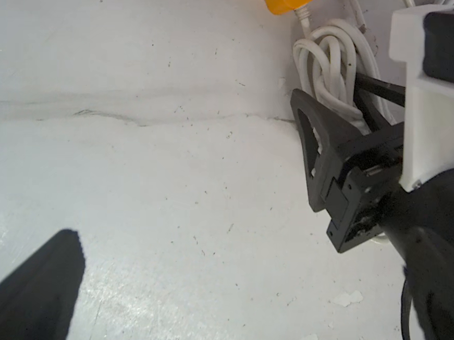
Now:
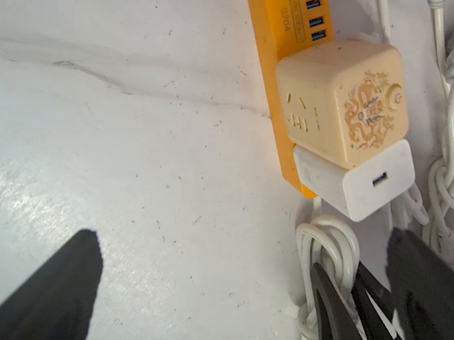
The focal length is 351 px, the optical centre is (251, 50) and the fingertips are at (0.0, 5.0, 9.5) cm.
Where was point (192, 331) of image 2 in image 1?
[249, 338]
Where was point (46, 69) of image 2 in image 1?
[69, 121]
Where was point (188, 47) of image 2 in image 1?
[188, 72]
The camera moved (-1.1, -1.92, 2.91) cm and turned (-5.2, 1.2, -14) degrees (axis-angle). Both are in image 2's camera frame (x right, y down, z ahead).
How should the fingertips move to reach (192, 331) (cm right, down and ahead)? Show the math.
Same point in image 1: (249, 338)
Lens distortion: small
Corrected for the turn = (249, 338) rotated by (5.2, -1.2, 14) degrees = (181, 280)
Shift in y = 280 − 331 = -51 px
Pixels from centre = 280 − 50 = 230 px
Depth = (focal length × move down − pixels from centre × move ahead) ÷ shift = (351 × (-1.92) − 230 × 2.91) ÷ (-51) = (-673.92 − 669.3) ÷ (-51) = -1343.22 ÷ (-51) = 26.3 cm
Right of the camera ≈ -4.4 cm
Down from the camera ≈ 19.8 cm
Offset = (right, down, depth) − fingertips = (-4.4, 19.8, 26.3) − (0.0, 5.0, 9.5) = (-4.4, 14.8, 16.8) cm
Between the fingers? no
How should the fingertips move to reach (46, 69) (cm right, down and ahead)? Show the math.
Same point in image 1: (69, 121)
Lens distortion: small, but non-square pixels can throw off triangulation
Estimated depth ≈ 21.3 cm
Right of the camera = (x − centre x) × depth ÷ focal length = (46 − 251) × 21.3 ÷ 351 = -12.4 cm
Down from the camera = (y − centre y) × depth ÷ focal length = (69 − 50) × 21.3 ÷ 351 = 1.2 cm
Offset = (right, down, depth) − fingertips = (-12.4, 1.2, 21.3) − (0.0, 5.0, 9.5) = (-12.4, -3.8, 11.8) cm
Between the fingers? no
